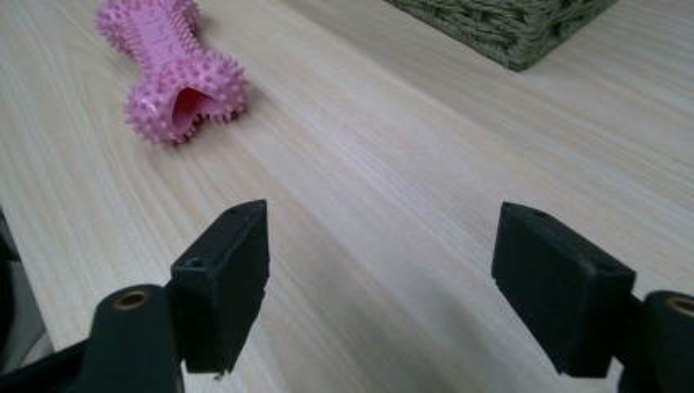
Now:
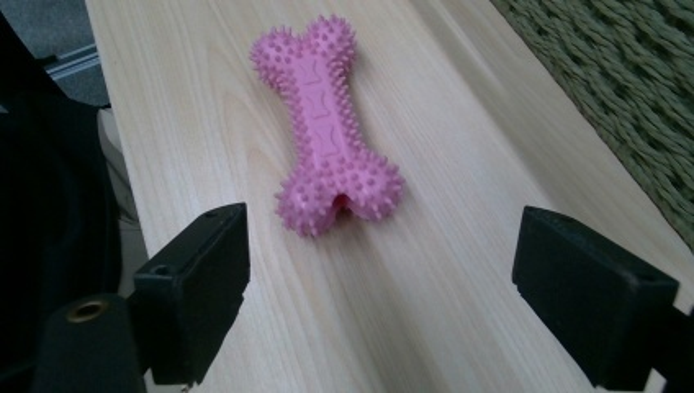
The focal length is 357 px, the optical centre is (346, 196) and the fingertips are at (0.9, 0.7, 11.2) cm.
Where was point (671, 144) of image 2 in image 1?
out of view
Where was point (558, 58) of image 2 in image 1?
out of view
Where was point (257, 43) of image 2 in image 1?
[98, 10]
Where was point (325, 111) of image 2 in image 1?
[162, 36]
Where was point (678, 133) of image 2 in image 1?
out of view
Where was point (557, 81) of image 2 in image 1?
out of view
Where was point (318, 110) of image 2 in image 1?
[156, 37]
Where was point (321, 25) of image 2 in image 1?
out of view
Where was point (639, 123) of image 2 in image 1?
out of view
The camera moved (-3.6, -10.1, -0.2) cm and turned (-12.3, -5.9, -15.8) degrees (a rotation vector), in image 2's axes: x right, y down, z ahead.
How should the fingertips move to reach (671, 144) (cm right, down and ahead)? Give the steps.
Same point in image 1: out of view, so can't triangulate
Depth ≈ 15.1 cm
Right of the camera ≈ 13.9 cm
Down from the camera ≈ -2.2 cm
From the fingertips = (right, down, depth) - fingertips = (13.9, -2.2, 15.1) - (0.9, 0.7, 11.2) = (13.0, -2.9, 3.9) cm
Between the fingers? no
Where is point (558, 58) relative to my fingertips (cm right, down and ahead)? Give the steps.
Same point in image 1: out of view, so can't triangulate
Depth ≈ 18.8 cm
Right of the camera ≈ 11.3 cm
Down from the camera ≈ -7.4 cm
From the fingertips = (right, down, depth) - fingertips = (11.3, -7.4, 18.8) - (0.9, 0.7, 11.2) = (10.4, -8.1, 7.6) cm
Between the fingers? no
